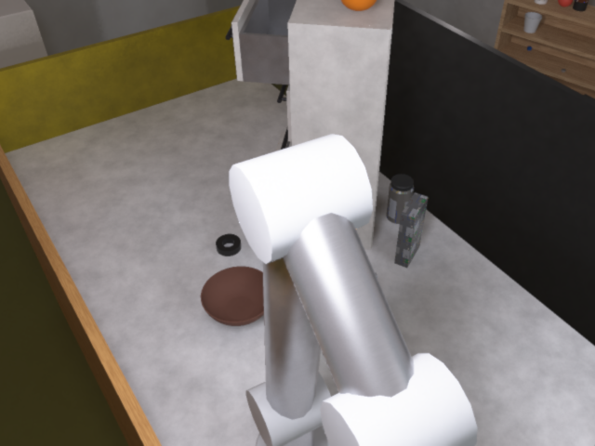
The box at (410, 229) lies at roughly 1.43 m from the camera.
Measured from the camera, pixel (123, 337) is 1.38 m away.
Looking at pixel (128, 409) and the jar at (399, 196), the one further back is the jar at (399, 196).
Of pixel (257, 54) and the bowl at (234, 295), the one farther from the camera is the bowl at (234, 295).
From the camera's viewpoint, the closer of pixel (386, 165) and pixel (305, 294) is pixel (305, 294).
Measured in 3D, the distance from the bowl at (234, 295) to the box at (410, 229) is 0.45 m.
